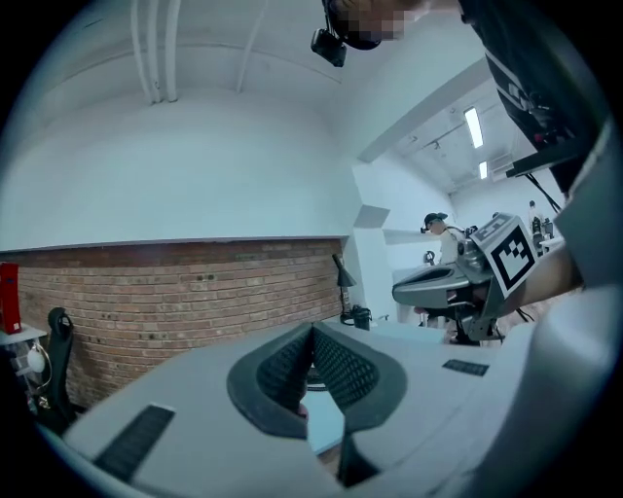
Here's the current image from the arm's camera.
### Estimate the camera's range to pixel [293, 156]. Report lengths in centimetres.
106.4 centimetres.

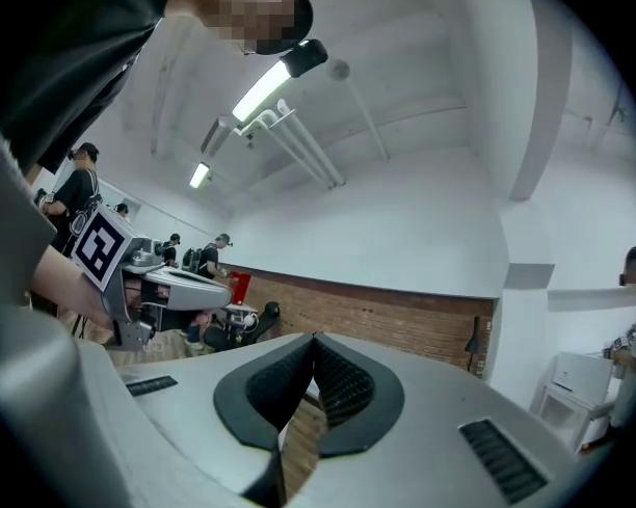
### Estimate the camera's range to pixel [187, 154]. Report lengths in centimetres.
224.1 centimetres.

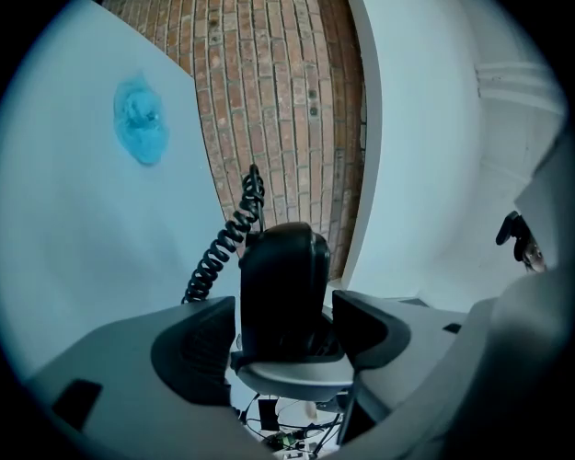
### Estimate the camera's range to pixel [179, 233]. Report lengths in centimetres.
26.7 centimetres.

